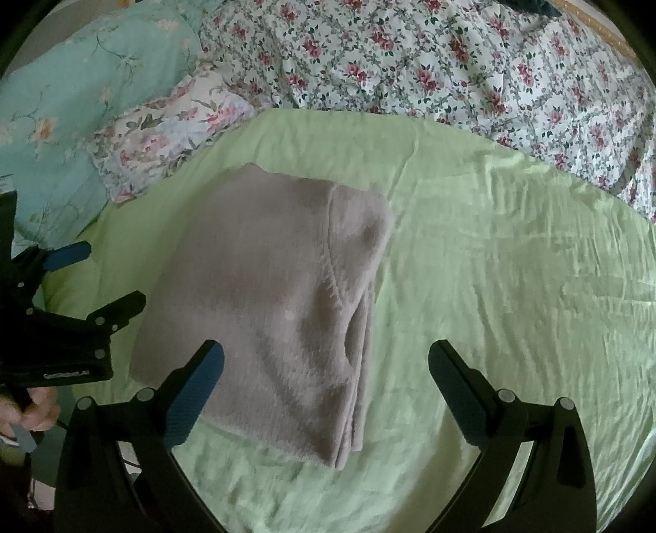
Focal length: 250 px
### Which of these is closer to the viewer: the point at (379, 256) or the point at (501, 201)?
the point at (379, 256)

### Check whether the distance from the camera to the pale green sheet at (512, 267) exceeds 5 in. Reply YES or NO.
YES

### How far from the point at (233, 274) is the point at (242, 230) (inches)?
2.1 in

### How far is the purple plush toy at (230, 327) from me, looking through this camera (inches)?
not in this picture

